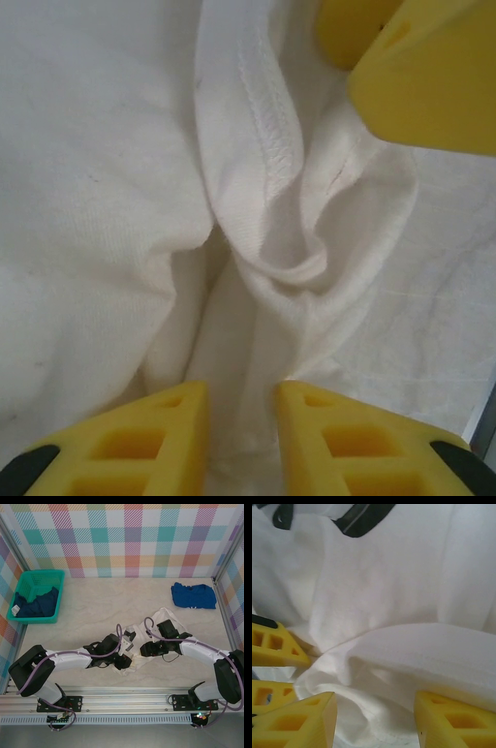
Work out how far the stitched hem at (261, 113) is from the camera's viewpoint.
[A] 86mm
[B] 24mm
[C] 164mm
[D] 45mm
A
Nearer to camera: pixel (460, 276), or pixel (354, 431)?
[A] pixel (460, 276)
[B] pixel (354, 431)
B
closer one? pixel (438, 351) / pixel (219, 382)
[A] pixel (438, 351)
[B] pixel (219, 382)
B
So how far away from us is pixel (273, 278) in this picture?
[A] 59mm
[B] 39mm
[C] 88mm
C
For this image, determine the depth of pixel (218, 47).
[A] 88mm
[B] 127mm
A
